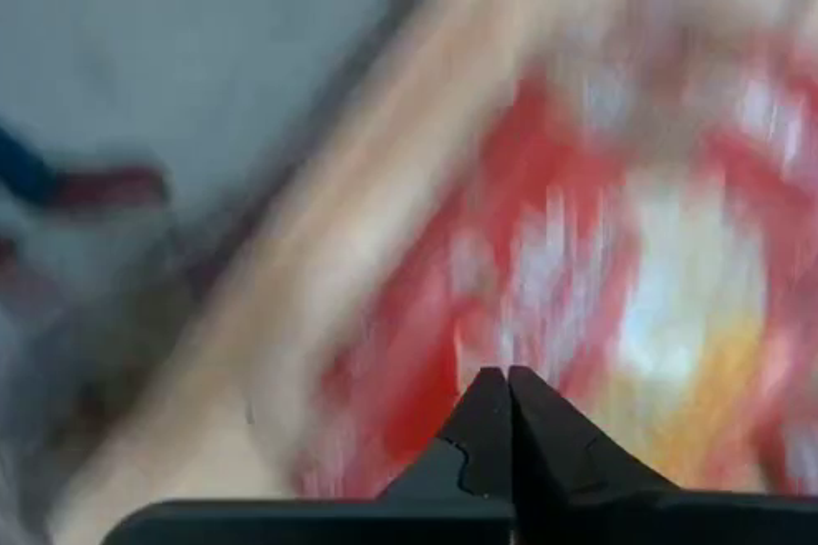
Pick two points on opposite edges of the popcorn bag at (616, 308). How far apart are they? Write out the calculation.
True size ≈ 14.2 cm
Endpoints: (445, 193), (767, 410)
Size in the image = sqrt((767 - 445)^2 + (410 - 193)^2) = 388 px
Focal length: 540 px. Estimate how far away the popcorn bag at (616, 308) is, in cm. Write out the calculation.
Distance from the camera = focal length * true size / size in the image = 540 * 14.2 / 388 = 19.8 cm
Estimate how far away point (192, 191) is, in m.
1.05
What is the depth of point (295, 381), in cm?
19.2
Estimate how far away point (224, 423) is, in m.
0.19
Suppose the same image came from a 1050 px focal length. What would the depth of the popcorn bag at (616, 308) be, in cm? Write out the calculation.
Distance from the camera = focal length * true size / size in the image = 1050 * 14.2 / 388 = 38.4 cm
